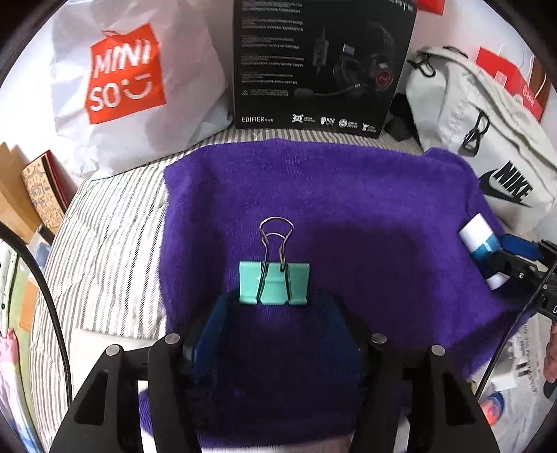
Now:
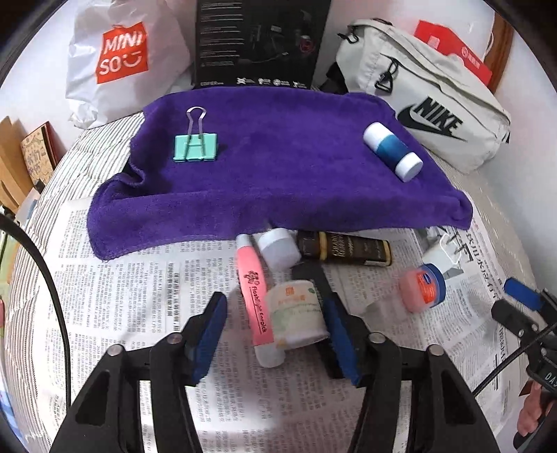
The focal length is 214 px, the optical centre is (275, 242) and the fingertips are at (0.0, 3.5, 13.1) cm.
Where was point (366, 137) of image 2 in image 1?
[463, 233]
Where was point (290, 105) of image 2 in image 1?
[377, 175]
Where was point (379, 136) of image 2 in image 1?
[479, 236]
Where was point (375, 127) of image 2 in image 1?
[476, 222]
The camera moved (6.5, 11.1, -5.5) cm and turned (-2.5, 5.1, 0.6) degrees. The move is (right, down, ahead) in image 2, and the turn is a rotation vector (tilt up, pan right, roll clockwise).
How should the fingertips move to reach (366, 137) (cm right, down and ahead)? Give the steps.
Same point in image 1: (463, 233)
Lens distortion: too large to triangulate
Estimated depth ≈ 22.5 cm
Right of the camera ≈ 11.3 cm
Down from the camera ≈ -12.9 cm
From the fingertips = (right, down, depth) − fingertips = (11.3, -12.9, 22.5) − (0.0, 3.5, 13.1) = (11.3, -16.4, 9.4) cm
Would the fingertips close on that exact spot? no
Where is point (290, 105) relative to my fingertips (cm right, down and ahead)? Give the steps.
Same point in image 1: (377, 175)
Lens distortion: too large to triangulate
Estimated depth ≈ 25.1 cm
Right of the camera ≈ 2.1 cm
Down from the camera ≈ -18.8 cm
From the fingertips = (right, down, depth) − fingertips = (2.1, -18.8, 25.1) − (0.0, 3.5, 13.1) = (2.1, -22.3, 12.0) cm
Would the fingertips close on that exact spot? no
